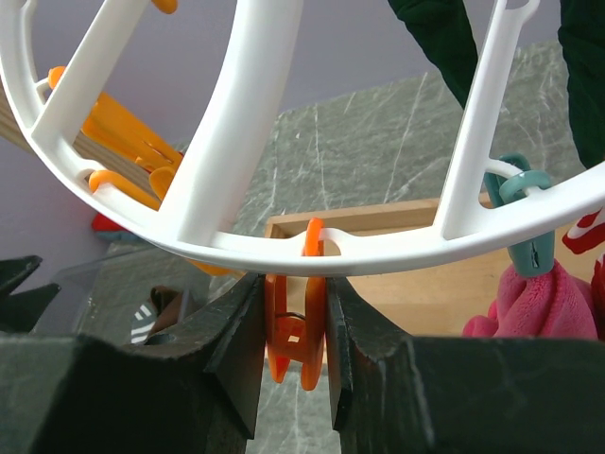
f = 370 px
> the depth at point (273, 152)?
819 millimetres
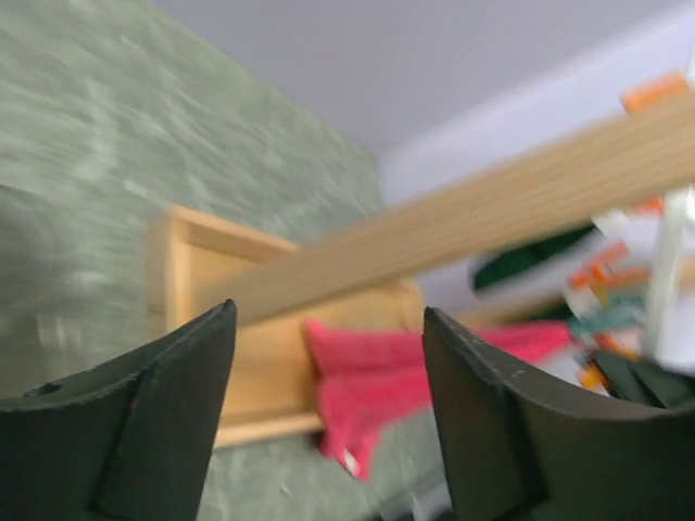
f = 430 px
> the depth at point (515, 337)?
432 millimetres
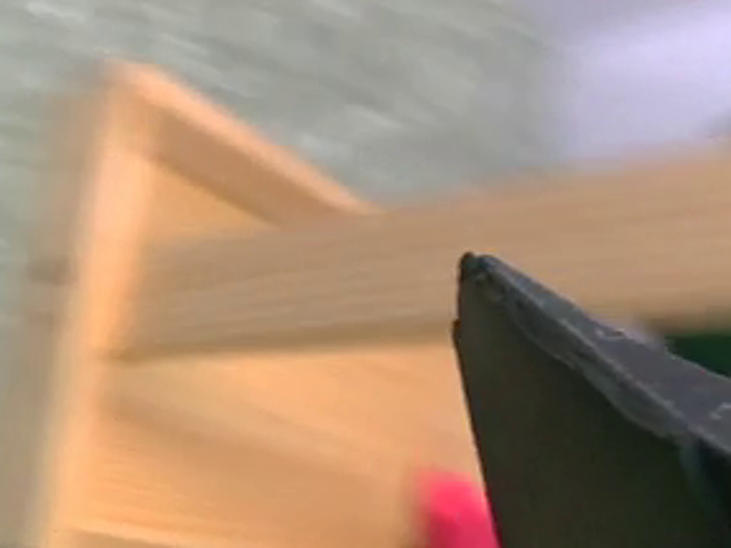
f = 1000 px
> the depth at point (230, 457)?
540 millimetres
